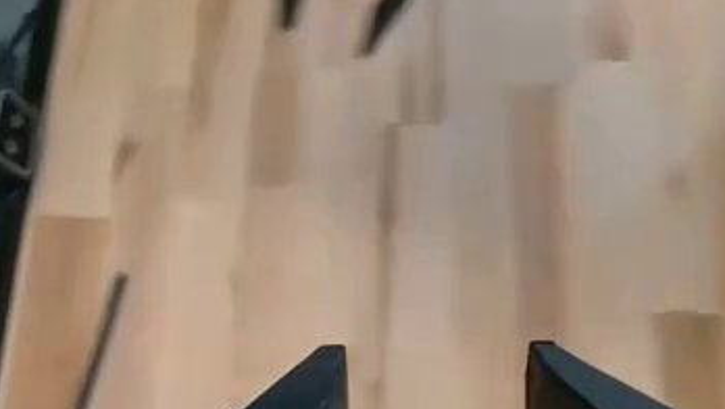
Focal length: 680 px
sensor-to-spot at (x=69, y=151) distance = 0.46 metres
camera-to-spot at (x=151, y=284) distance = 0.43 metres
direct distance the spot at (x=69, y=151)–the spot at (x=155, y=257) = 0.10 metres
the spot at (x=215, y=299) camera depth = 0.42 metres
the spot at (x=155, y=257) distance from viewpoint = 0.43 metres
